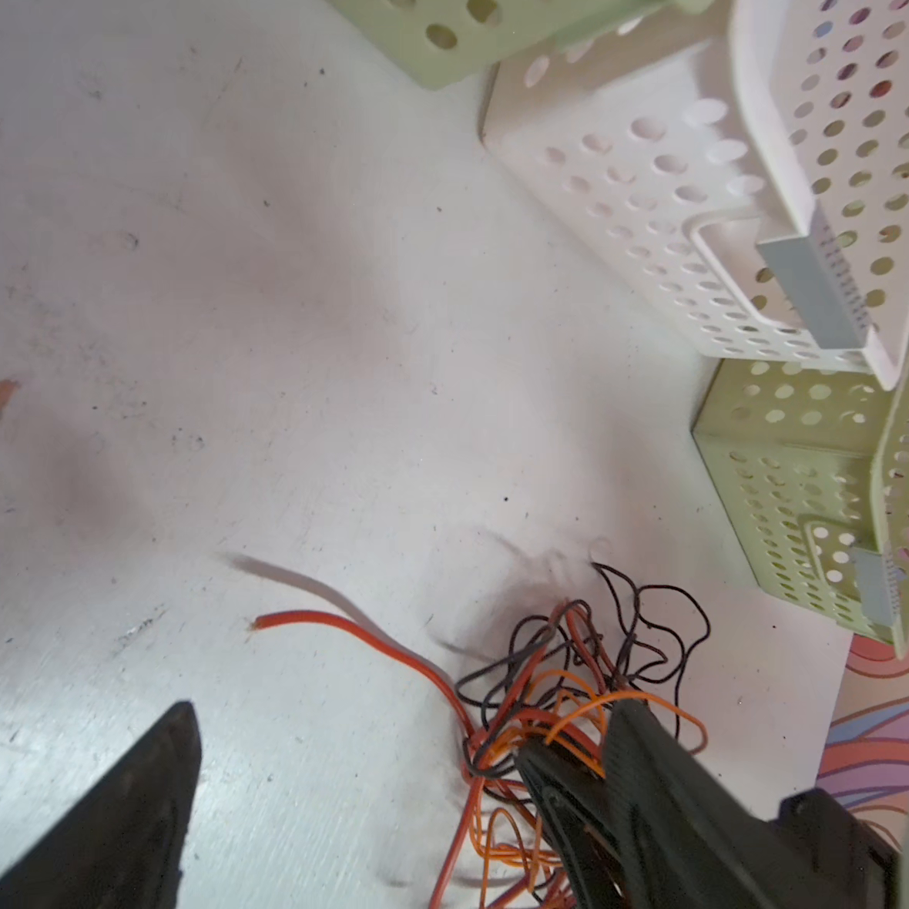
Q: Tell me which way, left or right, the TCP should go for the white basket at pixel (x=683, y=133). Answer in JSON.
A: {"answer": "right"}
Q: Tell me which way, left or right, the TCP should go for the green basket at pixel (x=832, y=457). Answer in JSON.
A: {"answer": "right"}
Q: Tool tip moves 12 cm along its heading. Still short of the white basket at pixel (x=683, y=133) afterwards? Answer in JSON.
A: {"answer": false}
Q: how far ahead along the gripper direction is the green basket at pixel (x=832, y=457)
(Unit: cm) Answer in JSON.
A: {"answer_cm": 14.4}
